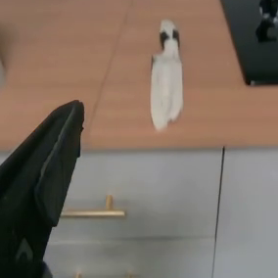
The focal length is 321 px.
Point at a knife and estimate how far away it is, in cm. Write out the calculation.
Location: (166, 90)
Edge pixels: (151, 75), (182, 75)
Size in pixels = 182 - 151 = 31 px
True size: about 4.1 cm
Distance from the camera = focal length * true size / size in pixels = 321 * 4.1 / 31 = 42.5 cm
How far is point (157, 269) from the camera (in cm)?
65.7
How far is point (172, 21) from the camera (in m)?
0.564
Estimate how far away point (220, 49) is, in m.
0.491
